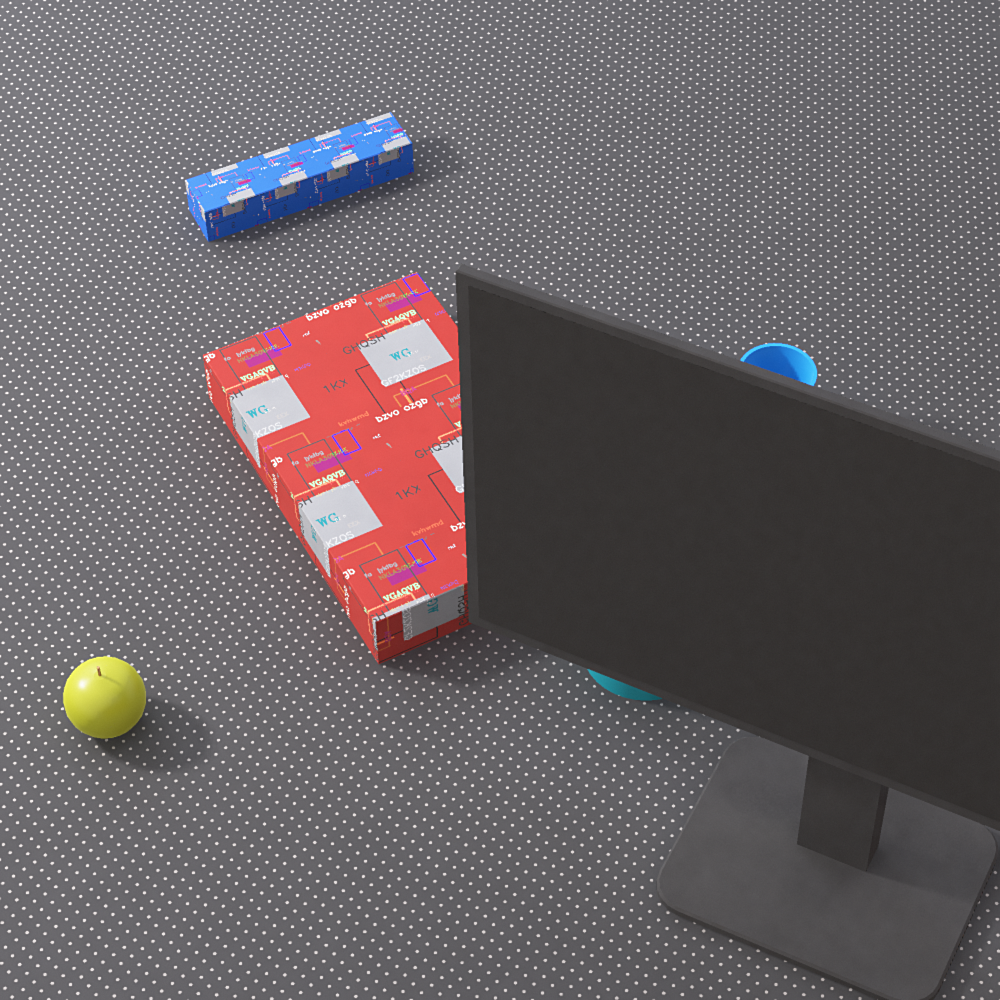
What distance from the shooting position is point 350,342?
2205 mm

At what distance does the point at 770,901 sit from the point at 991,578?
0.403 m

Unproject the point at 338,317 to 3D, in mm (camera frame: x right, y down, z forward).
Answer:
(-139, -157, 2224)

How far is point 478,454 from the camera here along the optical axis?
175.1cm

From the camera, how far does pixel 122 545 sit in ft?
7.007

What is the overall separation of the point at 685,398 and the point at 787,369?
0.580m

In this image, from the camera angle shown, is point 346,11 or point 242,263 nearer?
point 242,263

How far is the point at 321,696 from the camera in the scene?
2.034 metres

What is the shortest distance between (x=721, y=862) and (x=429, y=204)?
2.475 ft

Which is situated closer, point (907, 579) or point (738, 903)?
point (907, 579)

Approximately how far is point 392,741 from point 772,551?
1.463 feet

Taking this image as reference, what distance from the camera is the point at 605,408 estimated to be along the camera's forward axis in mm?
1653

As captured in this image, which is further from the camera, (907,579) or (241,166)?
(241,166)

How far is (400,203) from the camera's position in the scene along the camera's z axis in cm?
239.4

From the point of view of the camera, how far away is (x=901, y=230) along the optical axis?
7.747 ft

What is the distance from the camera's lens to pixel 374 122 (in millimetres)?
2409

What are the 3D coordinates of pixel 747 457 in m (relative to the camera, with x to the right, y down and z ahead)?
(0.155, -0.027, 1.622)

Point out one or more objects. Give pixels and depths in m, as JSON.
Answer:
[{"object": "box", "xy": [299, 176], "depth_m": 2.363}]
